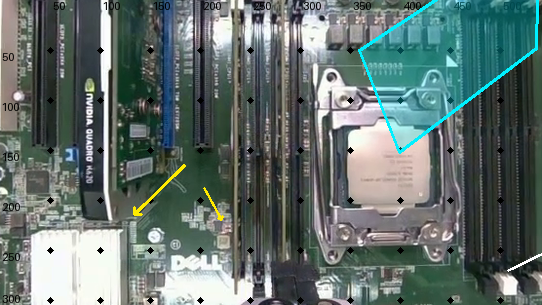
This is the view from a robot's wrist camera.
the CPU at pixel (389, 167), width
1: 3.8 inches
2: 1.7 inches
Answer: 2
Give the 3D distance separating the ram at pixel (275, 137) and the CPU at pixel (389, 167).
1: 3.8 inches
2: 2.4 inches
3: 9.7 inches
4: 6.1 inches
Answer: 2
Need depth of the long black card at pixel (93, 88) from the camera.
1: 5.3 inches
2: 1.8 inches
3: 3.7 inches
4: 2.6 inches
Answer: 1
